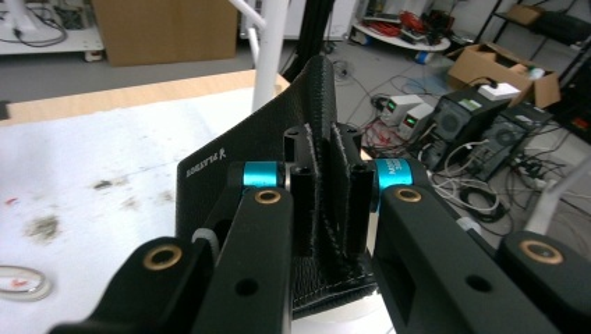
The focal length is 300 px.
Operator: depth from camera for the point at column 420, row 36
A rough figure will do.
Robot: The point at column 420, row 36 sits about 264 cm away.
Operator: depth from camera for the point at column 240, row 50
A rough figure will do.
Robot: The point at column 240, row 50 sits about 221 cm away.
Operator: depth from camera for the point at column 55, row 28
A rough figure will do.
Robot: The point at column 55, row 28 sits about 169 cm away.
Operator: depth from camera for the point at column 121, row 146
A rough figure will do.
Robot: The point at column 121, row 146 sits about 38 cm away.
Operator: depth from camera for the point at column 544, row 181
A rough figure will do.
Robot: The point at column 544, row 181 sits about 156 cm away.
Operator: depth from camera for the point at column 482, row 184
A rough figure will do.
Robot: The point at column 482, row 184 sits about 146 cm away.
